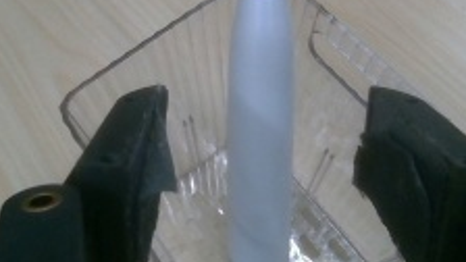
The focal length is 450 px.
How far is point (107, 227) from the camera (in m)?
0.071
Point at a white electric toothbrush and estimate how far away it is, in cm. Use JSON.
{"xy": [259, 84], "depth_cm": 14.9}
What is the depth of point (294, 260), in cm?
21.9
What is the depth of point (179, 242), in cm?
22.5
